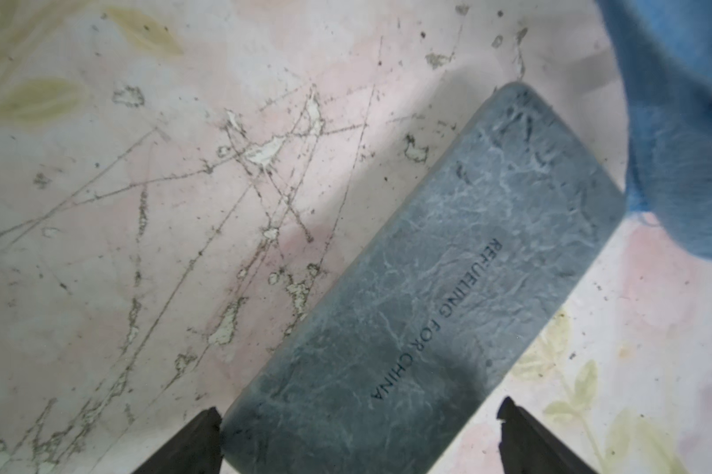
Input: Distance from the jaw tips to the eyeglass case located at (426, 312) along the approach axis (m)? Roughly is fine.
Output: 0.02 meters.
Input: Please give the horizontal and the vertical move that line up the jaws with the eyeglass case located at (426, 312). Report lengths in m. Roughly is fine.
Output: 0.02 meters to the right and 0.03 meters up.
